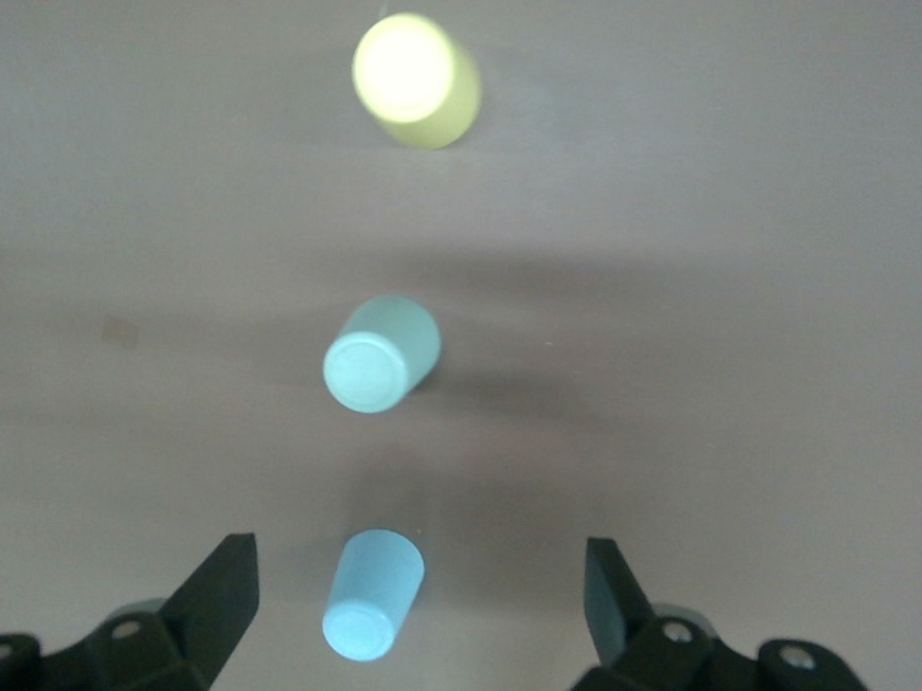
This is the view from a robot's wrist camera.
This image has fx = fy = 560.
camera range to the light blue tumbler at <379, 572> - 45.1 centimeters
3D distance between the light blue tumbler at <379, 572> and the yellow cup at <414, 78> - 36.4 centimeters
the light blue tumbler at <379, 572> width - 6.6 centimeters
